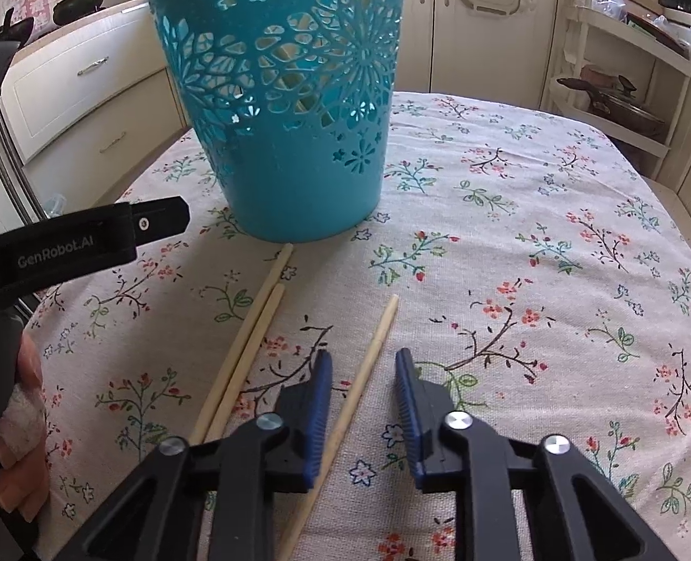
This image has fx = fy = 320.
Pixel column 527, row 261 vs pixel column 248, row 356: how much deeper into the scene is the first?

25 mm

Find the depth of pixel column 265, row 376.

129 mm

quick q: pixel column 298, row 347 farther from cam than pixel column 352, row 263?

no

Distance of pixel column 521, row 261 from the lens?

158 mm

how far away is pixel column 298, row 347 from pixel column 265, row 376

19 mm

